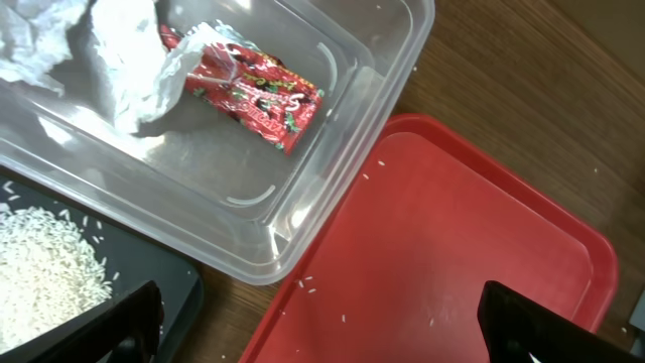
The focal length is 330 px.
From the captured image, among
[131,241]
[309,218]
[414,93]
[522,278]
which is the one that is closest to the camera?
[309,218]

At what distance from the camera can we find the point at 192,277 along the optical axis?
0.840 ft

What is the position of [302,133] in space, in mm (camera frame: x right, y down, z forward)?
(-17, -39, 263)

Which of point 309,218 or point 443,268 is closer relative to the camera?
point 309,218

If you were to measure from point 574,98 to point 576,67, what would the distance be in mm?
31

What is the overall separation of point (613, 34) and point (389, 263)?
0.324 m

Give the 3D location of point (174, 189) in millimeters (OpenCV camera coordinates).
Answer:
(-114, 5, 249)

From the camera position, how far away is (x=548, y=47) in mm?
313

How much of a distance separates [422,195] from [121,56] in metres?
0.254

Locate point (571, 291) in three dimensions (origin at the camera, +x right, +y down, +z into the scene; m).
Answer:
(0.253, 0.111, 0.330)

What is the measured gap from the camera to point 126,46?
0.709 ft

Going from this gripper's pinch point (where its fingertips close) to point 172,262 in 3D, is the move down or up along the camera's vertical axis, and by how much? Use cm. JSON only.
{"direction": "down", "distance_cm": 2.8}

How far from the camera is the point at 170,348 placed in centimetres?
25.5

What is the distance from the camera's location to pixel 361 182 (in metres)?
0.279

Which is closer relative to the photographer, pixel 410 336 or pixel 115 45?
pixel 115 45

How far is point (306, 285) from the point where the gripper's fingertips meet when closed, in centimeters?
18.7

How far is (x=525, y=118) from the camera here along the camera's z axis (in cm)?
31.2

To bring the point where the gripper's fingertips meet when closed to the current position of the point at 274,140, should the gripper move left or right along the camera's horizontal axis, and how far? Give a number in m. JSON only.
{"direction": "left", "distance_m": 0.036}

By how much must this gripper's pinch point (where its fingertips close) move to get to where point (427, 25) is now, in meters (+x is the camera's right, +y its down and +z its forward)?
(0.056, -0.117, 0.077)

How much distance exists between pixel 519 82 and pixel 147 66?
0.317 metres

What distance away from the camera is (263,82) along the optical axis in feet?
0.763

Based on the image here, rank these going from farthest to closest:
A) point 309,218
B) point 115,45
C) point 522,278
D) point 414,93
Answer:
point 522,278
point 414,93
point 115,45
point 309,218

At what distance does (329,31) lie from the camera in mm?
261

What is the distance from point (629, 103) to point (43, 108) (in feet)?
1.729

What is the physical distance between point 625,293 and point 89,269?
0.511 meters

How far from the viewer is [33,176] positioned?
0.200 metres

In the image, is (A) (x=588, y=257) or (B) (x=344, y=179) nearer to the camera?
(B) (x=344, y=179)
